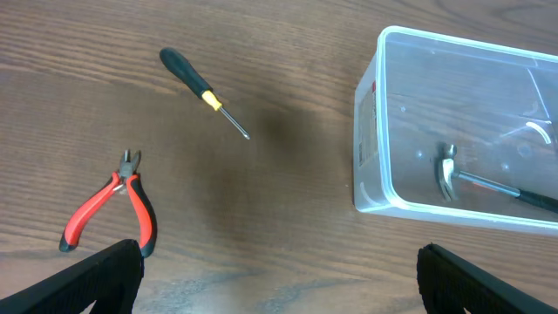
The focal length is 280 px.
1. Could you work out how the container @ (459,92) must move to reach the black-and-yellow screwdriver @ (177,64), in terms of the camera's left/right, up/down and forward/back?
14.1 inches to the left, 1.0 inches up and 1.3 inches back
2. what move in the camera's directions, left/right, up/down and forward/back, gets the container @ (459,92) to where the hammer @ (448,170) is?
1.3 inches to the left, 4.0 inches down and 1.1 inches back
